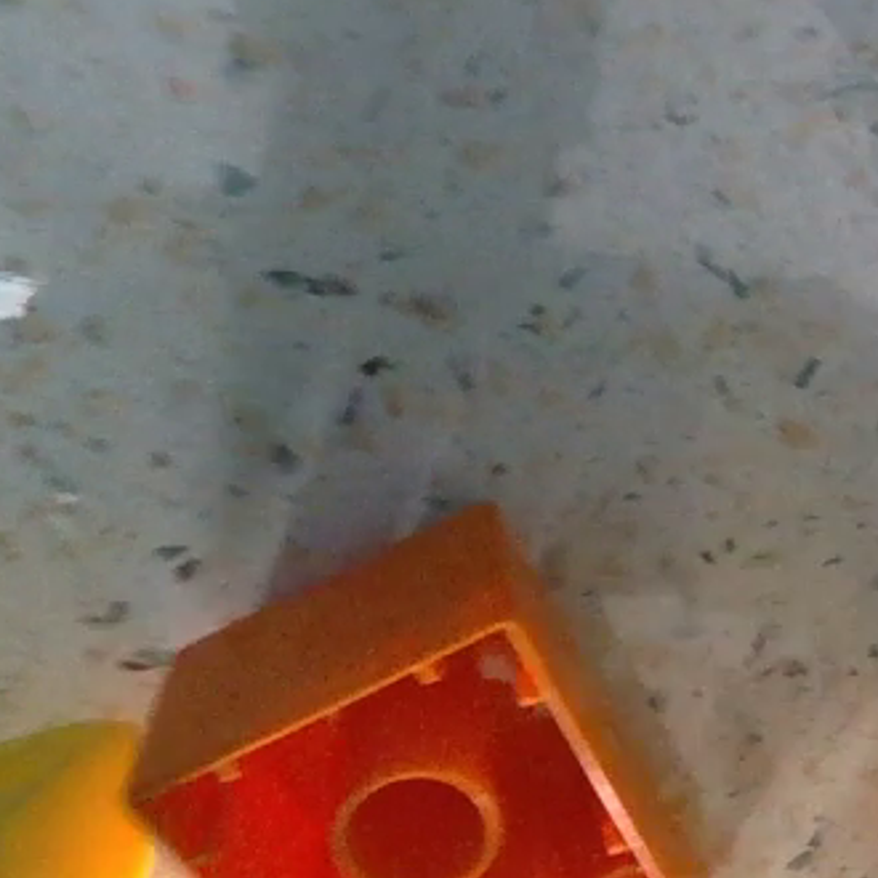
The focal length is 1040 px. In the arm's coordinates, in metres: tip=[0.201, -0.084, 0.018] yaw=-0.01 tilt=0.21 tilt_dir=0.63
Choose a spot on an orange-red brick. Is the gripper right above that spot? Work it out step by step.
Orange-red brick: at (427, 826)
Going straight down, the gripper lands at: (572, 778)
Error right in the image ≈ -0.013 m
Error up in the image ≈ 0.003 m
Image right, in the arm's axes = (cos(yaw), sin(yaw)) = (cos(-0.01), sin(-0.01)) = (1.000, -0.010)
Image up, in the arm's axes = (-sin(yaw), cos(yaw)) = (0.010, 1.000)
Move = error right × image right + error up × image up = -0.013 × (1.000, -0.010) + 0.003 × (0.010, 1.000) = (-0.013, 0.003) m
New position = tip + move = (0.201, -0.084) + (-0.013, 0.003) = (0.188, -0.081) m
Distance to move = √((-0.013)² + 0.003²) = 0.013 m
Lined up (within 0.02 m)? 0.013 < 0.02, so yes
